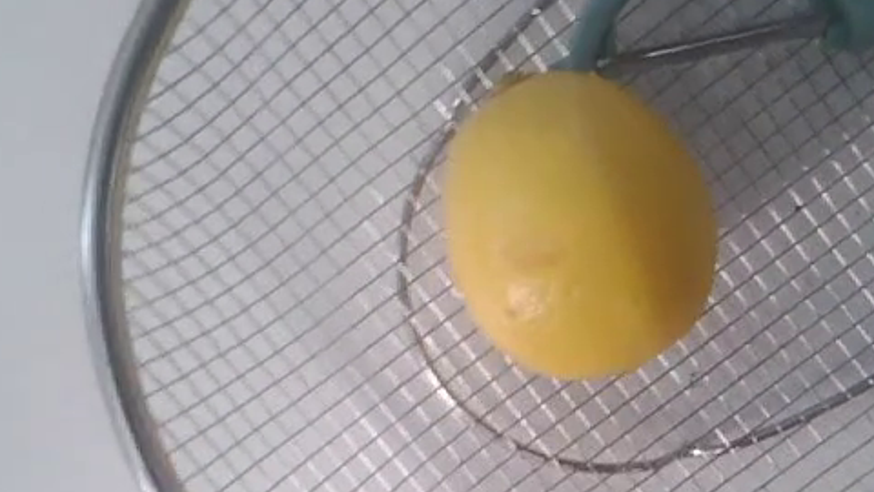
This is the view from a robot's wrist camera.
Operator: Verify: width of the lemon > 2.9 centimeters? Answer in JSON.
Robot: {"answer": true}
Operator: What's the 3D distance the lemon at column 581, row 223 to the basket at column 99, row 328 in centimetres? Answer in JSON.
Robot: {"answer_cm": 9}
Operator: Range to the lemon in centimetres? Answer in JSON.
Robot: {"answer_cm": 16}
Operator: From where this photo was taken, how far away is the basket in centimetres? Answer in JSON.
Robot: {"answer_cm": 16}
